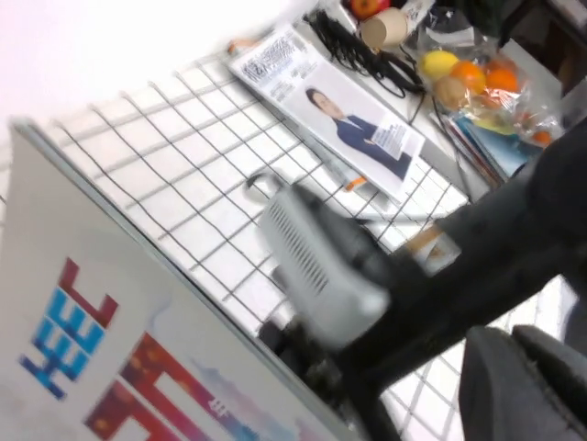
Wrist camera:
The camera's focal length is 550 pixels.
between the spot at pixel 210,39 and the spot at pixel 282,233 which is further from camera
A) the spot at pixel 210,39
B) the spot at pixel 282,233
A) the spot at pixel 210,39
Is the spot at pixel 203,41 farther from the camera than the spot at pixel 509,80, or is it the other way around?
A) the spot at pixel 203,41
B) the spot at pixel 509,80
B) the spot at pixel 509,80
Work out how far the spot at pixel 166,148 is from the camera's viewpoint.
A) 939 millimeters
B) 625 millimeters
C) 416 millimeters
B) 625 millimeters
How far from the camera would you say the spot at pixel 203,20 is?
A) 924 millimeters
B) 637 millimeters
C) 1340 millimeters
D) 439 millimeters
B) 637 millimeters
